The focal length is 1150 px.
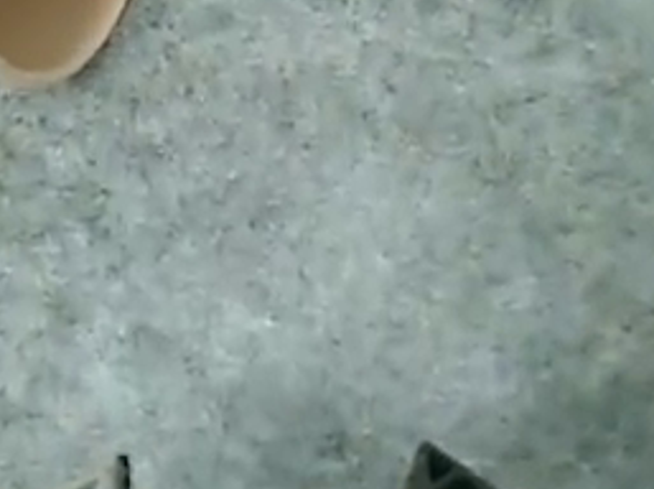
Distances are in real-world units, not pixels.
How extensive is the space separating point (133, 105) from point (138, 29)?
15mm

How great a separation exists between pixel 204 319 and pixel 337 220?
2.7 centimetres

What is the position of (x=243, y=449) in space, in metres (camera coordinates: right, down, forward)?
(-0.013, 0.032, 0.175)

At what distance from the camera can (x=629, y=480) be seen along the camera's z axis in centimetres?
17.4

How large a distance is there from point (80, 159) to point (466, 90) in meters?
0.066

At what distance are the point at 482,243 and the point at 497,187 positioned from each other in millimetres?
10

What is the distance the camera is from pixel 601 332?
0.183m

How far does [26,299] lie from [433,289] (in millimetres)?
66

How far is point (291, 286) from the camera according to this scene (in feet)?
0.605

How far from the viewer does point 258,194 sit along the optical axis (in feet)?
0.623

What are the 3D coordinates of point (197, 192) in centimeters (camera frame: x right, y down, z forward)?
(-2.2, -0.9, 19.0)

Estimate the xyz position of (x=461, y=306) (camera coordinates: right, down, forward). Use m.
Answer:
(0.021, 0.010, 0.184)

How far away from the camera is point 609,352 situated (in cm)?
18.1

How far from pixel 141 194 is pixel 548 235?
0.219ft

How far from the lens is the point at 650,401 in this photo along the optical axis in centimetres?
17.9

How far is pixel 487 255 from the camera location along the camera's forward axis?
187 millimetres

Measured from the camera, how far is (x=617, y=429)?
0.581 ft

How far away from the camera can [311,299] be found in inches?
7.23
